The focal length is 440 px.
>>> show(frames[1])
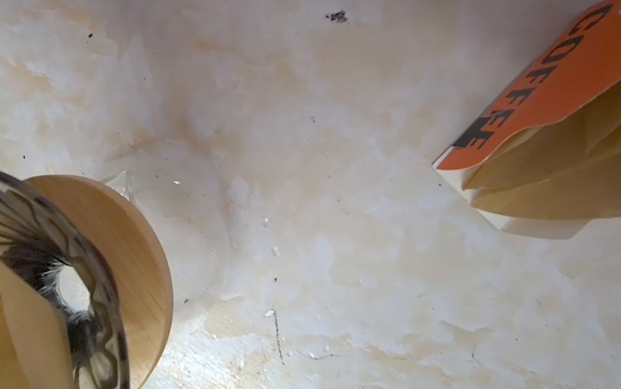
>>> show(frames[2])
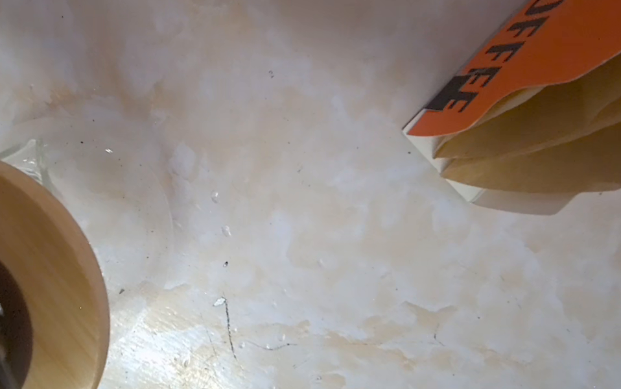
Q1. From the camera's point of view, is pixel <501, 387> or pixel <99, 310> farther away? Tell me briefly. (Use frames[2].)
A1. I think pixel <501, 387>.

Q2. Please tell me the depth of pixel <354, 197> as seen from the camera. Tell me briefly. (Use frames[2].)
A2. Close to 25.2 centimeters.

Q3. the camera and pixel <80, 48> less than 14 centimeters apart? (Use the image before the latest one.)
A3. no

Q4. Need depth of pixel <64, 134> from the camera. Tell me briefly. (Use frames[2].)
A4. 21.4 centimeters from the camera.

